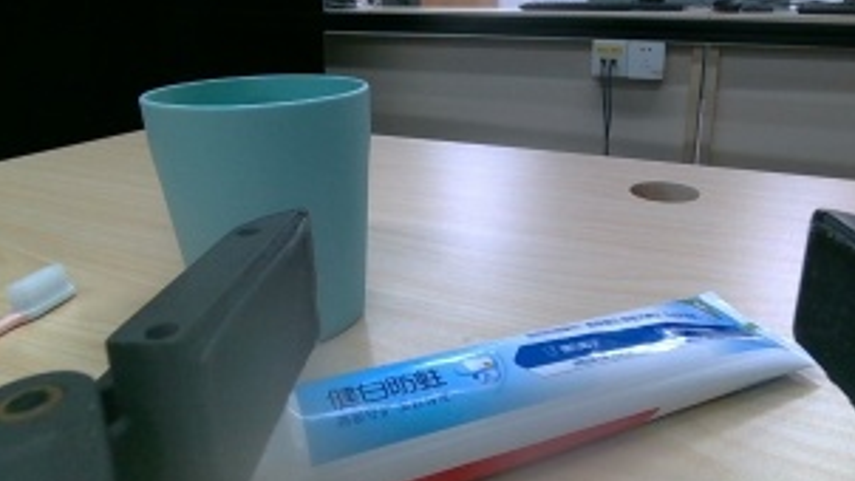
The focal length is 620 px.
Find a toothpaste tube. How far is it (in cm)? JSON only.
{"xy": [397, 431], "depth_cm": 15.9}
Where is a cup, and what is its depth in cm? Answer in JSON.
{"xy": [259, 140], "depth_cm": 20.9}
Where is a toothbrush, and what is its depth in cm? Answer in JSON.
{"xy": [38, 292], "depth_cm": 27.7}
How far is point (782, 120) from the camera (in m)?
1.40
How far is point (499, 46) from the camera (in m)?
1.56
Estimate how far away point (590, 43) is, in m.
1.48
